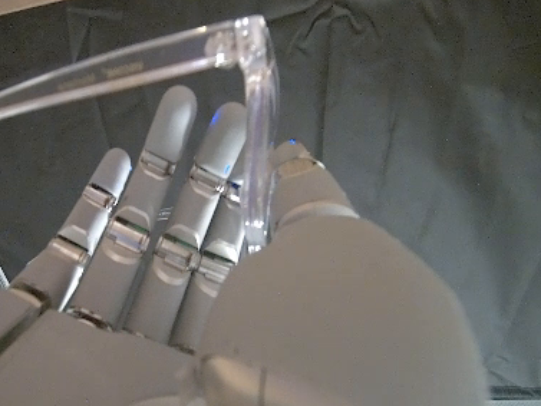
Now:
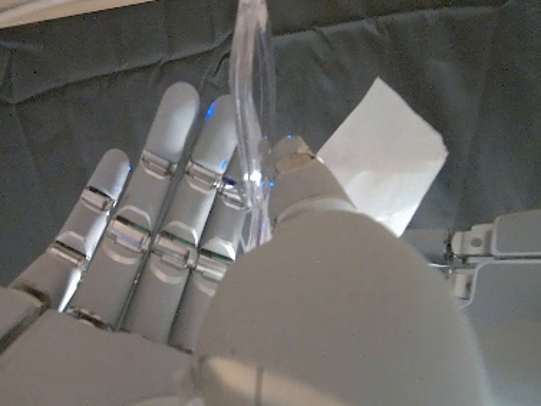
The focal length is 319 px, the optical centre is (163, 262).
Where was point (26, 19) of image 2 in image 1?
out of view
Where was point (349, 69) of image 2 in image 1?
[463, 26]
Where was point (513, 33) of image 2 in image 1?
out of view
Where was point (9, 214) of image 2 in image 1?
[79, 188]
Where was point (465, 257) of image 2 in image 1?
out of view
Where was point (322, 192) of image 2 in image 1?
moved
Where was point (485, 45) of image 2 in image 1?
out of view
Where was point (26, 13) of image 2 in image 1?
out of view
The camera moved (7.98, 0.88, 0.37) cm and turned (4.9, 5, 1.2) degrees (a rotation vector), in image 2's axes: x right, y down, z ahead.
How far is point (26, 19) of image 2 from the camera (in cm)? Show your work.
Same point in image 1: out of view, so can't triangulate
Estimated depth ≈ 47.6 cm
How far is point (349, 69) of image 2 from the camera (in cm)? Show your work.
Same point in image 1: (463, 26)
Lens distortion: small, but non-square pixels can throw off triangulation
Estimated depth ≈ 50.7 cm
